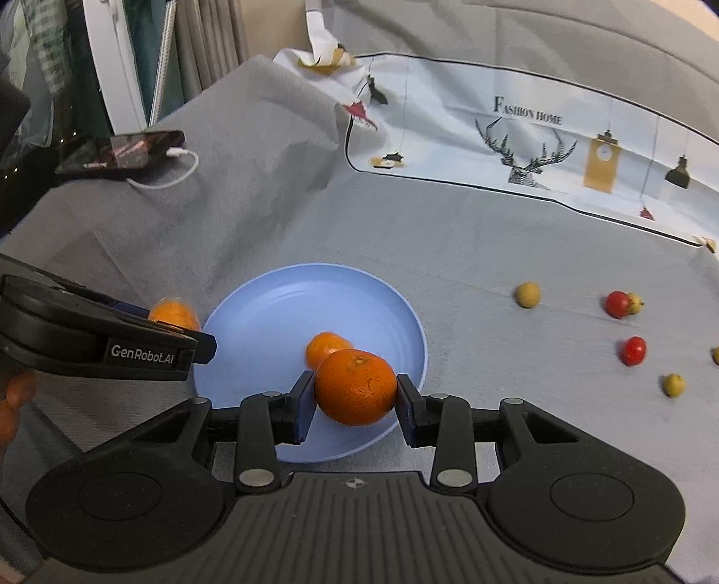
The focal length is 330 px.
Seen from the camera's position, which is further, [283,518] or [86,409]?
[86,409]

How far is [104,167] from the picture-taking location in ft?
0.78

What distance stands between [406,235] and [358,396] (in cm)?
32.3

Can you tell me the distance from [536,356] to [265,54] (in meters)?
1.03

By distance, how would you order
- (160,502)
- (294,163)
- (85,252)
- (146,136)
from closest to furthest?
(160,502)
(85,252)
(146,136)
(294,163)

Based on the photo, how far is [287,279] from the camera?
0.34 meters

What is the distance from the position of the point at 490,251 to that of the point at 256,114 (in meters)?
0.34

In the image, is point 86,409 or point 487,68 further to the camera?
point 487,68

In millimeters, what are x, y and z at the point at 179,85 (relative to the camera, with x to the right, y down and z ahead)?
(-443, -536, 619)

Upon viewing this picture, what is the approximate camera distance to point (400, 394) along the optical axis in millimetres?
121

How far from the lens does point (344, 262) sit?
384mm

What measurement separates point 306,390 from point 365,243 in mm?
307

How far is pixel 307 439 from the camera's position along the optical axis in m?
0.24

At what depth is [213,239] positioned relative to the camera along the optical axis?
31.1 cm

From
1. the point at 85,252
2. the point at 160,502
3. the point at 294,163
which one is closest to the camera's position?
the point at 160,502

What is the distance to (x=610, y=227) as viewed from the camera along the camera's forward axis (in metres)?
0.41

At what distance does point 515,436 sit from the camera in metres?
0.07

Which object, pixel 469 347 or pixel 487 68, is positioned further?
pixel 487 68

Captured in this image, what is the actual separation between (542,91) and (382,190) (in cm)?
34.2

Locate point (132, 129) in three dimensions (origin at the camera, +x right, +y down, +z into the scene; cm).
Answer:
(-71.0, -54.1, 78.1)

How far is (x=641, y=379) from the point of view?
0.838 feet

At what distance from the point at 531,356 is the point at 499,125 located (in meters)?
0.43

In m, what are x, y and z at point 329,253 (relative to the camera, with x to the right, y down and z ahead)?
(-0.033, -0.057, 0.393)
